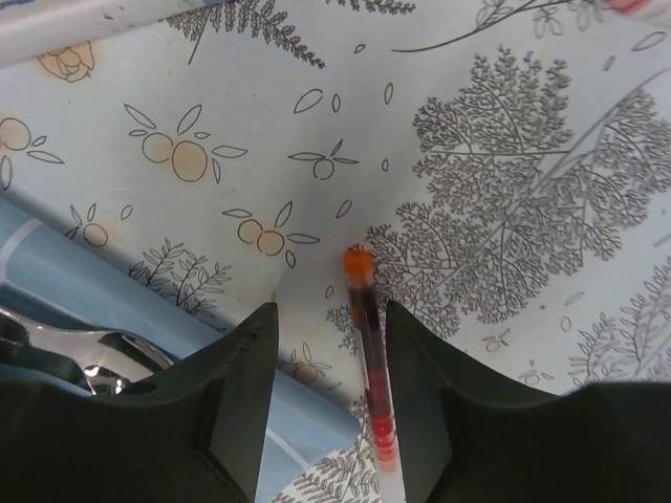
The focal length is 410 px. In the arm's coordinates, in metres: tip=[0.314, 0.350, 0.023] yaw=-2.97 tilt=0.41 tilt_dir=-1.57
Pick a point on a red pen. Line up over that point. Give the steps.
Red pen: pixel (367, 346)
Where the gripper would land: (331, 302)
Offset right in the image ≈ 0.013 m
Offset up in the image ≈ -0.017 m
Image right, in the arm's axes = (cos(yaw), sin(yaw)) = (cos(-2.97), sin(-2.97)) = (-0.985, -0.171)
Image up, in the arm's axes = (-sin(yaw), cos(yaw)) = (0.171, -0.985)
Move = offset right * image right + offset up * image up = 0.013 * (-0.985, -0.171) + (-0.017) * (0.171, -0.985) = (-0.016, 0.015) m
Target = tip + move = (0.314, 0.350) + (-0.016, 0.015) = (0.298, 0.365) m
Distance to move = sqrt((-0.016)^2 + 0.015^2) = 0.022 m
Lined up before the move (within 0.02 m)? 0.022 >= 0.02, so no
